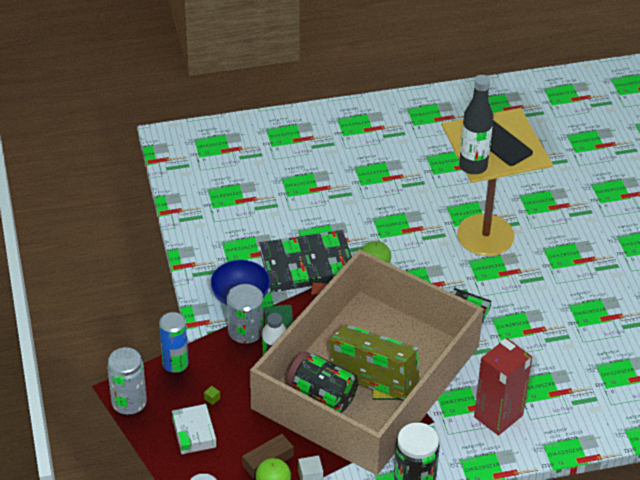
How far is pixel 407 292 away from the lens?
3585 mm

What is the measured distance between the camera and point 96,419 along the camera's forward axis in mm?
4207

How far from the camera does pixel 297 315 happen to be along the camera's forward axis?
363.1 centimetres

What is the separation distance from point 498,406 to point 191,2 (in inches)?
78.65

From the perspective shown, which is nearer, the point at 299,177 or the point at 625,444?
the point at 625,444

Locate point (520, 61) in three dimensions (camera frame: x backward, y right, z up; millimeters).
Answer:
(-5187, 608, 541)

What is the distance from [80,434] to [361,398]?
3.220ft

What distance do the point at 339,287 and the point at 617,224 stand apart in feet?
2.274

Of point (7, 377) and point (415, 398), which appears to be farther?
point (7, 377)

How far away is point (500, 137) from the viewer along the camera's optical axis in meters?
3.607

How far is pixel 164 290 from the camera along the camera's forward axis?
14.797ft

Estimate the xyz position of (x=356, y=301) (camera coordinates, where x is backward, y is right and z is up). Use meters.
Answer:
(-3.657, 0.078, -0.131)

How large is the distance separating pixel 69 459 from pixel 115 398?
76.9 cm

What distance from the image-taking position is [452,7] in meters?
5.367

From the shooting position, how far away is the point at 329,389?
3390mm

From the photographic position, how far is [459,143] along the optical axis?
3.604 meters

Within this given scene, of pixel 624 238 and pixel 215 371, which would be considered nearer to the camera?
pixel 215 371
